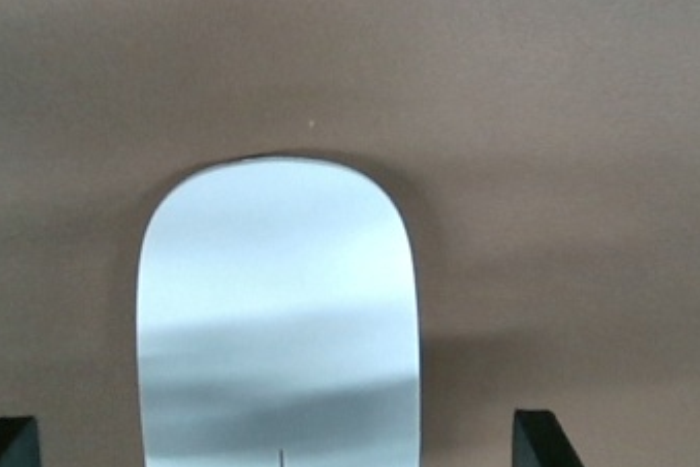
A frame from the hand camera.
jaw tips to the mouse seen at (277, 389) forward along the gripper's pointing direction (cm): 0.6
